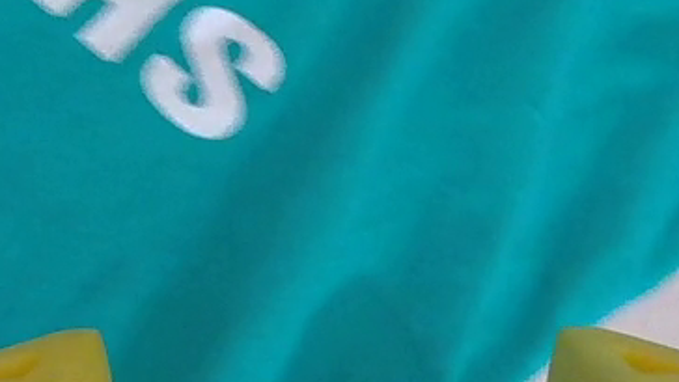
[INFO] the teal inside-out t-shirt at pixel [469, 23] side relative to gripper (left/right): right
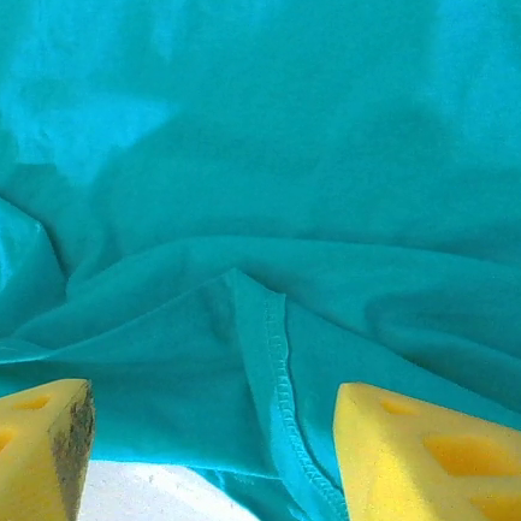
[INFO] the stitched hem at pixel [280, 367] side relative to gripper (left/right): right
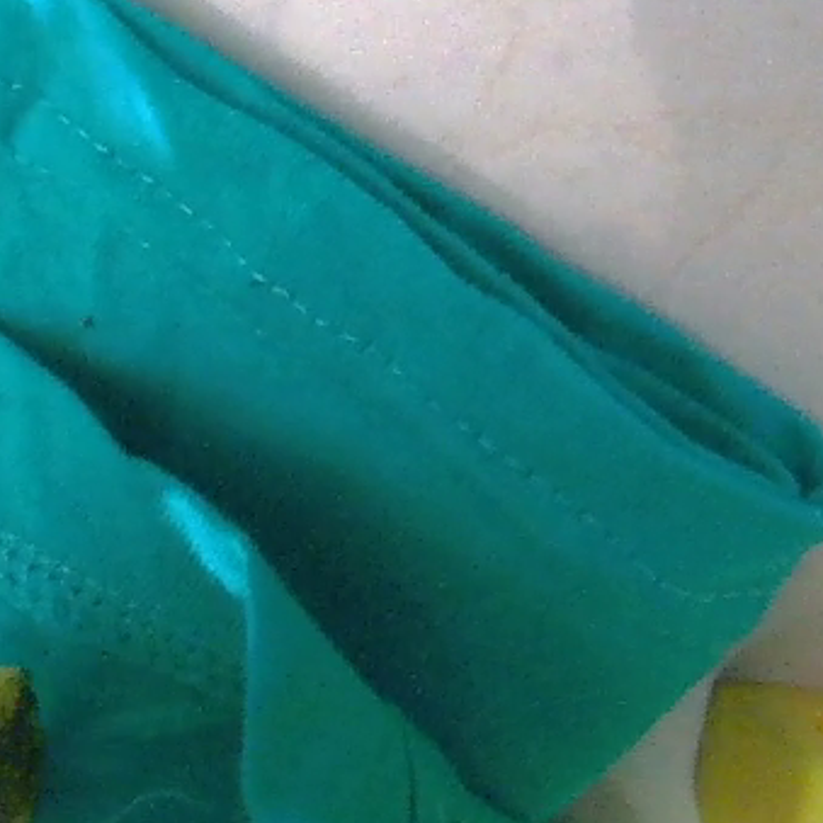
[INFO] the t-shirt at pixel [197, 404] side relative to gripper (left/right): left
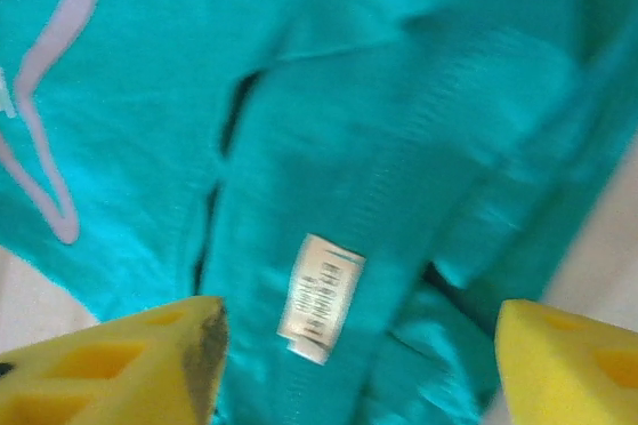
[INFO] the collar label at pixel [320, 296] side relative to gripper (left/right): left
